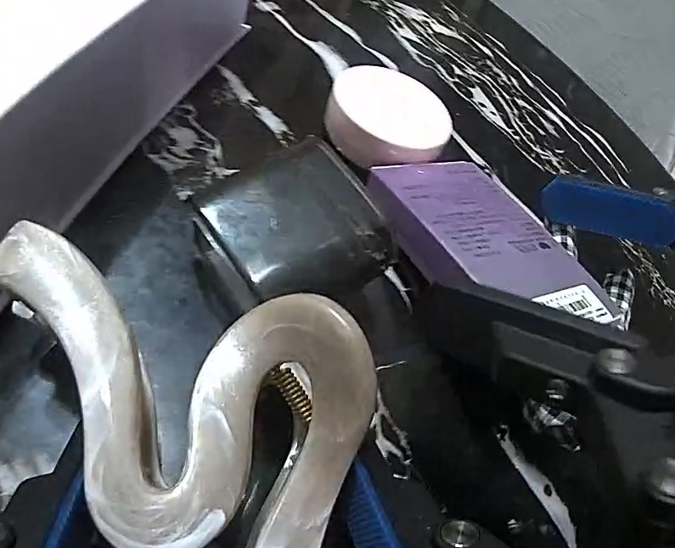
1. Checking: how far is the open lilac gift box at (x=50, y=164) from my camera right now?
0.126 meters
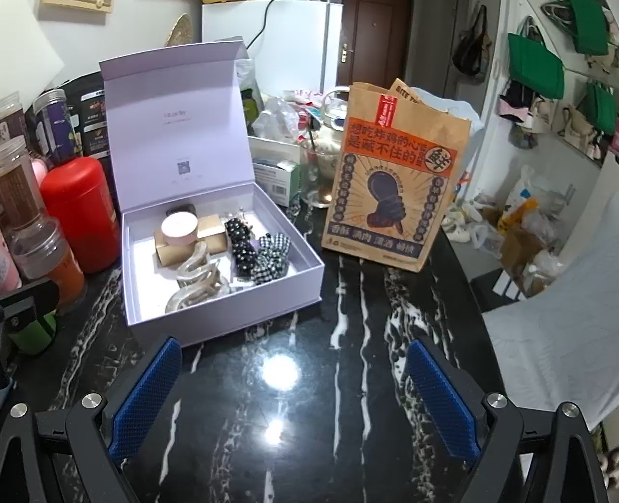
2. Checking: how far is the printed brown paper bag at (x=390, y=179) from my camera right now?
0.353 meters
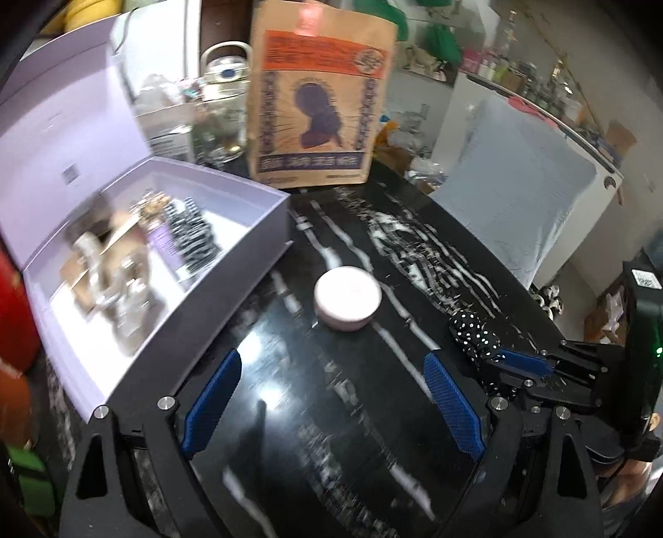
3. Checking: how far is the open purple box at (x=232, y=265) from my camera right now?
0.167 meters
